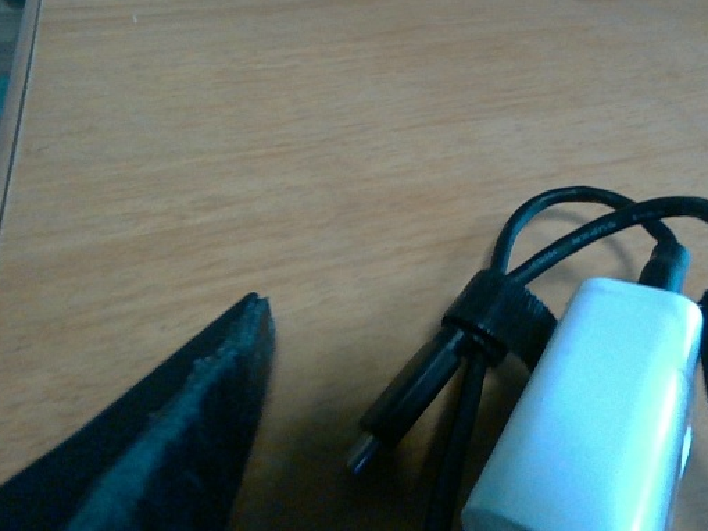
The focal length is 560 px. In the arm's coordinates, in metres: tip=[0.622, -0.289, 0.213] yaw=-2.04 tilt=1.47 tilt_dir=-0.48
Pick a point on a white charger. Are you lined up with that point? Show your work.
White charger: pixel (593, 421)
Where the gripper would land if it went straight down: (472, 340)
Offset right in the picture ≈ 0.015 m
Offset up in the picture ≈ -0.024 m
Picture right, in the arm's axes = (cos(yaw), sin(yaw)) = (cos(-2.04), sin(-2.04)) = (-0.452, -0.892)
Picture up, in the arm's axes = (-sin(yaw), cos(yaw)) = (0.892, -0.452)
Move = offset right * picture right + offset up * picture up = 0.015 * (-0.452, -0.892) + (-0.024) * (0.892, -0.452) = (-0.028, -0.003) m
New position = tip + move = (0.622, -0.289) + (-0.028, -0.003) = (0.594, -0.292) m
Length of the move = sqrt((-0.028)^2 + (-0.003)^2) = 0.028 m
Lined up (within 0.02 m)? 0.028 >= 0.02, so no
